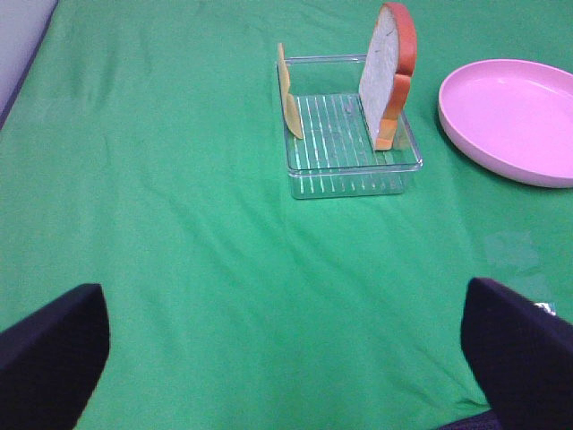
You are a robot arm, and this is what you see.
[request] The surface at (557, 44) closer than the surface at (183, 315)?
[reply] no
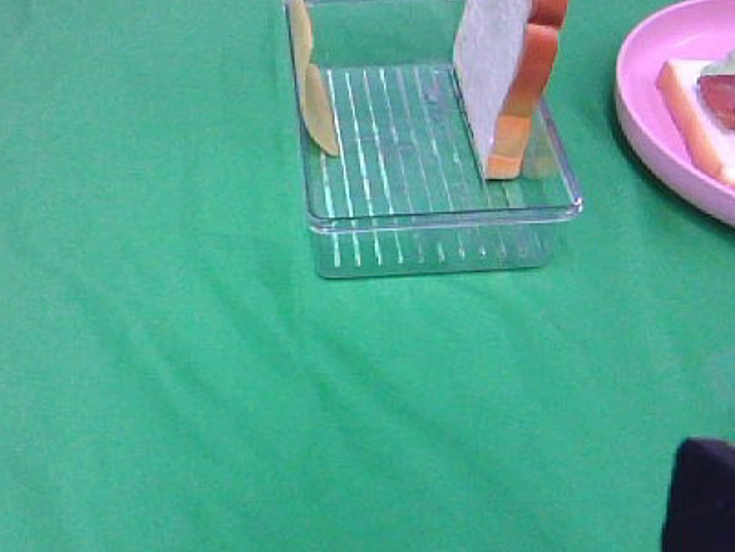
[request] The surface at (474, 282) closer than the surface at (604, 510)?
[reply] no
